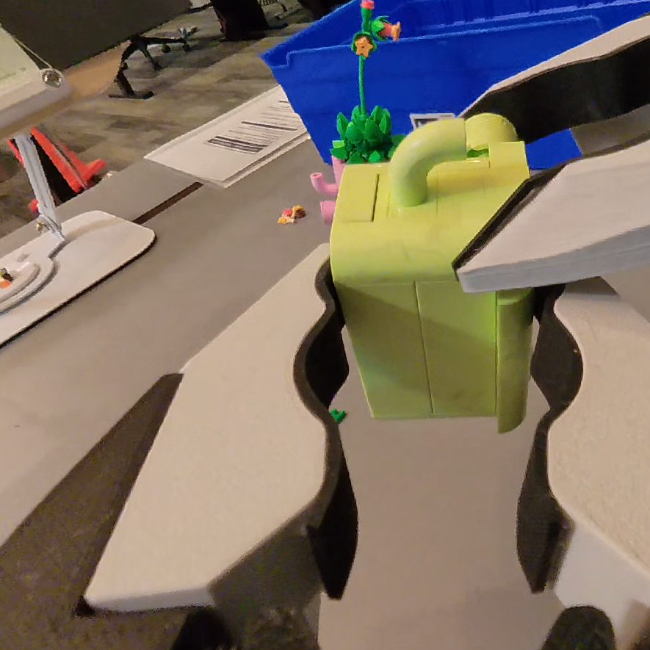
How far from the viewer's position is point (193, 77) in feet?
14.28

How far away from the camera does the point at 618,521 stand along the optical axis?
0.07 meters

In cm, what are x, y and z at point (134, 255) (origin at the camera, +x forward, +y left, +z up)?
(52.3, 14.9, 5.9)

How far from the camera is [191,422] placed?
90mm

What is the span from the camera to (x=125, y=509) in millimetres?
78

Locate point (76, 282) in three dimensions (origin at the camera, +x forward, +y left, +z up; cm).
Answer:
(51.9, 19.0, 3.6)

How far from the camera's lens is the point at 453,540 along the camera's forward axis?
0.719 ft

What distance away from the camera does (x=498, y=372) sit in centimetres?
12.8

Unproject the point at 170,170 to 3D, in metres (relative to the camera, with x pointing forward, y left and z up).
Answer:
(0.678, 0.158, 0.169)

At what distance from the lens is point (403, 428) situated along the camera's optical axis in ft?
0.89

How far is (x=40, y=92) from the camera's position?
1.457 feet

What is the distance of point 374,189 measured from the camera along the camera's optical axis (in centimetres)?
12.3

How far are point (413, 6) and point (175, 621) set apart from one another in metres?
0.64
